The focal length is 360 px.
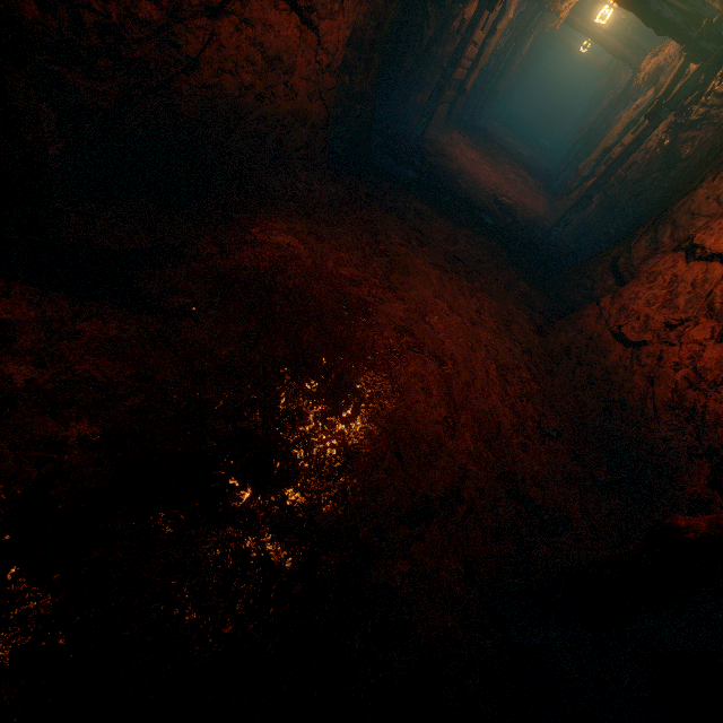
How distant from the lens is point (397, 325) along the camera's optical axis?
3807mm

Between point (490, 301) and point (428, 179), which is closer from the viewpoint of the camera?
point (490, 301)

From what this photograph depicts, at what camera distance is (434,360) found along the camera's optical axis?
11.8ft

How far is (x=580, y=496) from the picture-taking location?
3.42 m

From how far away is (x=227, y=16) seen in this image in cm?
325

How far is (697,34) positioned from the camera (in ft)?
20.3

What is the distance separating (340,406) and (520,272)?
489 centimetres

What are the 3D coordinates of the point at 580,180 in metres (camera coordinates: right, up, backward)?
(6.18, 5.13, -10.22)

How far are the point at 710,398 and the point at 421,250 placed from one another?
3629 mm

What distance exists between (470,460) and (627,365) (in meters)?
2.55

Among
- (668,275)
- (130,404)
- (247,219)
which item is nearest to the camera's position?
(130,404)

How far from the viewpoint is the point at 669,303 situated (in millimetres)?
4027

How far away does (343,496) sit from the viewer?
251 centimetres

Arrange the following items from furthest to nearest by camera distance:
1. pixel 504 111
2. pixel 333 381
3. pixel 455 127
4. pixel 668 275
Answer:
pixel 504 111, pixel 455 127, pixel 668 275, pixel 333 381

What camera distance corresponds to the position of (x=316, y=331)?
322 cm

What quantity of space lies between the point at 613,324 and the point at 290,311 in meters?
3.91

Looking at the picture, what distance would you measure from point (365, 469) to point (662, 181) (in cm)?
802

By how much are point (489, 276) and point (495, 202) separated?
3.92 m

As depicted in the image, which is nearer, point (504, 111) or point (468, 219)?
point (468, 219)

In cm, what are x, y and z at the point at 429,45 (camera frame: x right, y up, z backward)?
(145, 670, -767)

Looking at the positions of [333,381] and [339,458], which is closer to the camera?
[339,458]

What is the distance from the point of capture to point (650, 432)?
3.57 meters

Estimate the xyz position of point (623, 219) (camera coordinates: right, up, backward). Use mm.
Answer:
(5516, 2990, -7625)
